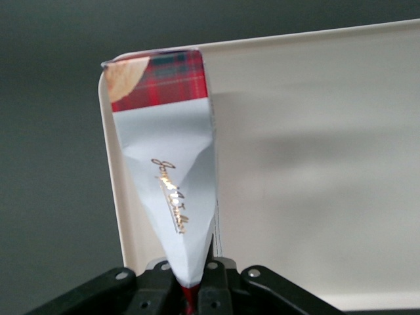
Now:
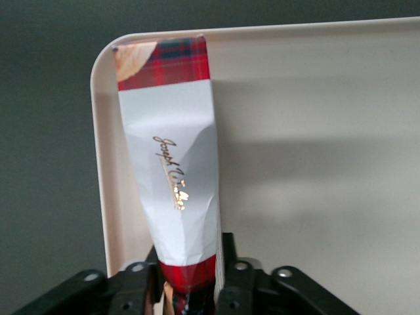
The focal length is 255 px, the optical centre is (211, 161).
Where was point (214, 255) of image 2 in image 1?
moved
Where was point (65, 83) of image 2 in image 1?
[78, 92]
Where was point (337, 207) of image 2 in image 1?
[285, 174]
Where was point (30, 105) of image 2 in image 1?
[53, 110]
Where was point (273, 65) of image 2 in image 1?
[230, 70]
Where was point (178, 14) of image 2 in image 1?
[156, 35]
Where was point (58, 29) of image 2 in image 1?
[70, 53]
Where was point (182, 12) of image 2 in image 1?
[159, 34]
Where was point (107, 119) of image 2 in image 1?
[110, 117]
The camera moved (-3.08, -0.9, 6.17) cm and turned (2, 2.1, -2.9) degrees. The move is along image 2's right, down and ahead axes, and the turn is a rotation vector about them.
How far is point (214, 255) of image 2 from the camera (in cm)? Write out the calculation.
In image 1: it moved, so can't triangulate
Depth ≈ 10.8 cm
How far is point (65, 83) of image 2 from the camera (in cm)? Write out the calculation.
In image 1: (78, 92)
Lens distortion: small
Corrected for the turn = (78, 92) rotated by (-2, -2.1, 2.9) degrees = (71, 93)
Disparity in y = 93 - 83 = 10 px
Pixels from centre = 93 - 161 = -68 px
Depth = (focal length · move down - pixels from centre · move ahead) / disparity = (255 · (-0.9) - (-68) · 6.17) / 10 = (-229.5 - (-419.56)) / 10 = 190.06 / 10 = 19.0 cm
